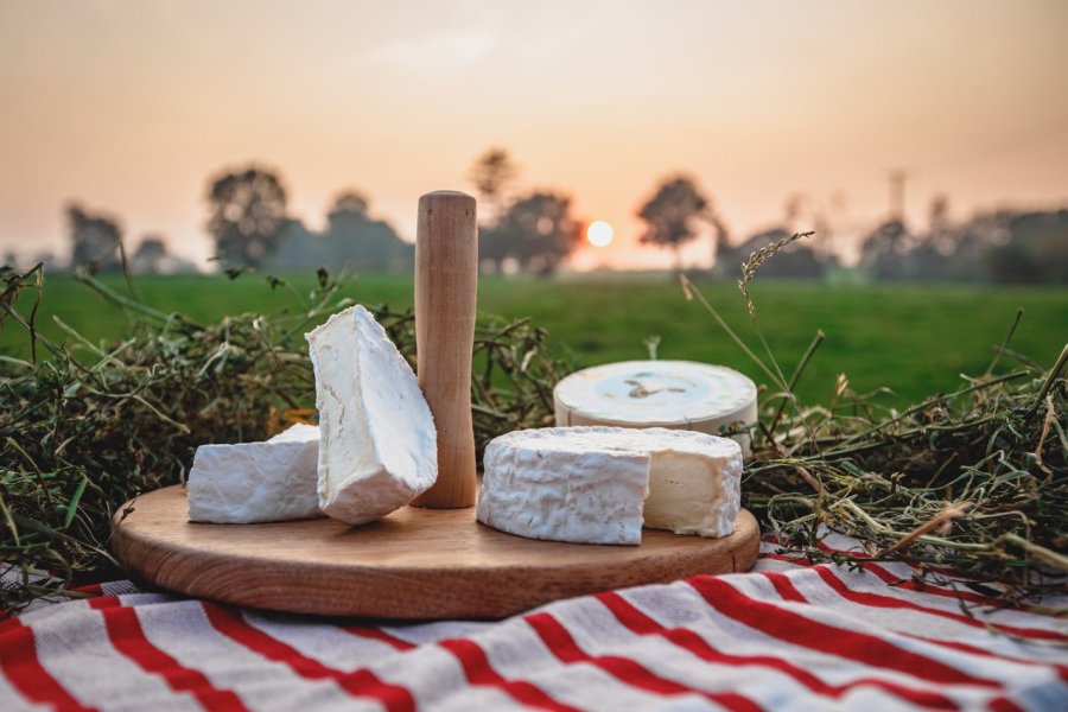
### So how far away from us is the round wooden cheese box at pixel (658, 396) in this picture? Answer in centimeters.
74.8cm

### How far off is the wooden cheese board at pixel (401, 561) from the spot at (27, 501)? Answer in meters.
0.180m

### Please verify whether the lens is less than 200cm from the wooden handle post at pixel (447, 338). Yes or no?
yes

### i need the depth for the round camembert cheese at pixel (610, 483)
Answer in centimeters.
59.1cm

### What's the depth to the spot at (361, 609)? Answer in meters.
0.560m

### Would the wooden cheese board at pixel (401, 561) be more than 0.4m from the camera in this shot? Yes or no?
yes

